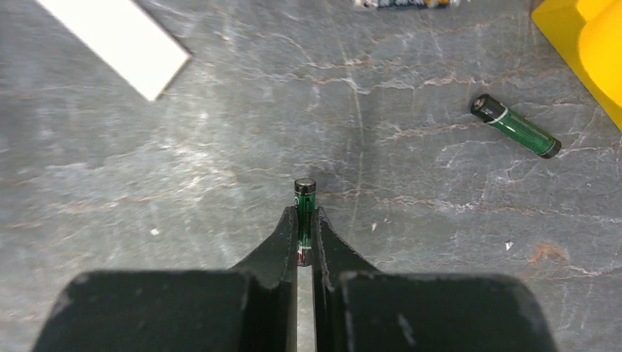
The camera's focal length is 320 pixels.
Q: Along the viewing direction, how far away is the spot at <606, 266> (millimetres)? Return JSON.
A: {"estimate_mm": 169}
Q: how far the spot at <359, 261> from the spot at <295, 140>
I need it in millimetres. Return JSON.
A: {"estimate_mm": 82}
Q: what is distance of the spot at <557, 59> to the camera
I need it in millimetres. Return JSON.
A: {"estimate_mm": 136}
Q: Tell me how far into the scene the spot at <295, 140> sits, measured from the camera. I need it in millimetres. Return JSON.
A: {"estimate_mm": 152}
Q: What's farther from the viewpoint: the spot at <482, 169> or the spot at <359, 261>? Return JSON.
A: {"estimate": "spot at <482, 169>"}
